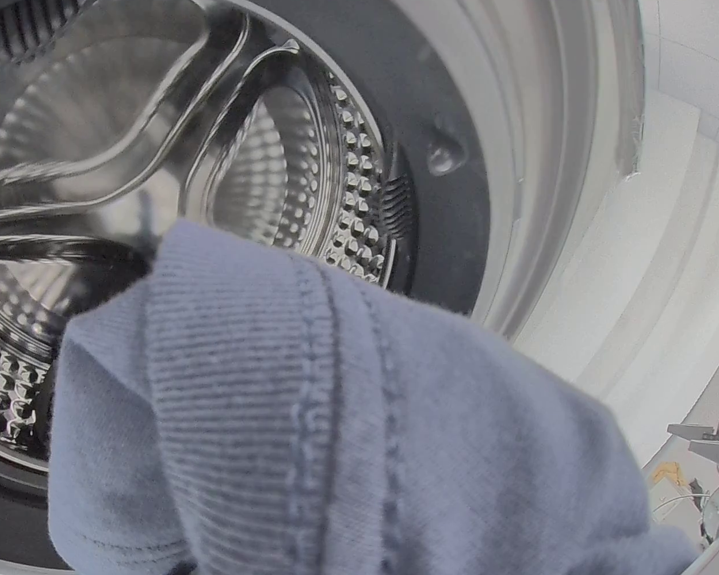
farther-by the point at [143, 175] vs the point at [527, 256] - 0.07 meters
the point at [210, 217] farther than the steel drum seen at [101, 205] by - 0.09 meters
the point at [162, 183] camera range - 0.25 meters
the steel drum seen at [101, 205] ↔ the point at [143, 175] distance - 0.05 meters
